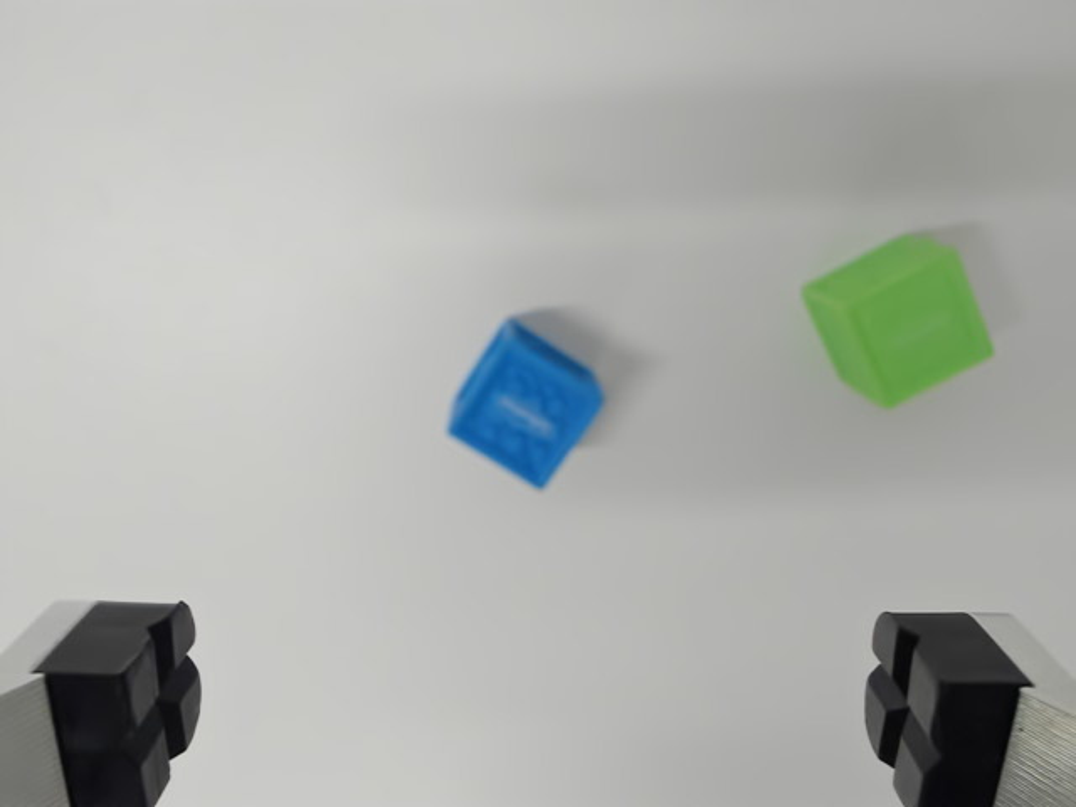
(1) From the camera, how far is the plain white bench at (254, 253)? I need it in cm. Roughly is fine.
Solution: 41
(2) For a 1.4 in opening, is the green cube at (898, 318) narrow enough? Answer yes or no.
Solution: no
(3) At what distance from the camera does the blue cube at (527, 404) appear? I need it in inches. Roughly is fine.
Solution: 15
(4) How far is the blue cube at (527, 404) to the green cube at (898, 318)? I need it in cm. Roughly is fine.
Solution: 17
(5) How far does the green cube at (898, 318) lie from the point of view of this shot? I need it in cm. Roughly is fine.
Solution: 38
